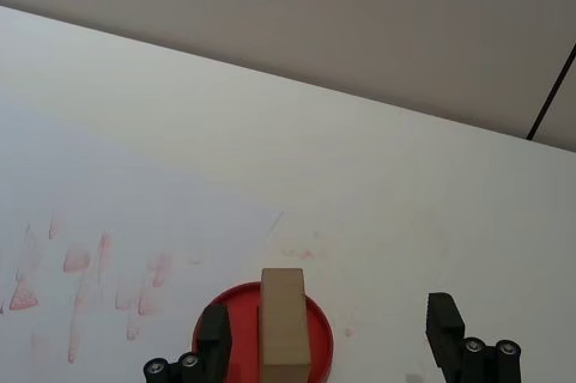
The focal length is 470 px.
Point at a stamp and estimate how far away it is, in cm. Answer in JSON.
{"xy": [283, 330], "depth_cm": 18.9}
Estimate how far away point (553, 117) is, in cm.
38.1
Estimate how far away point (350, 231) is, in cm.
29.9
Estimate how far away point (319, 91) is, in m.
0.402
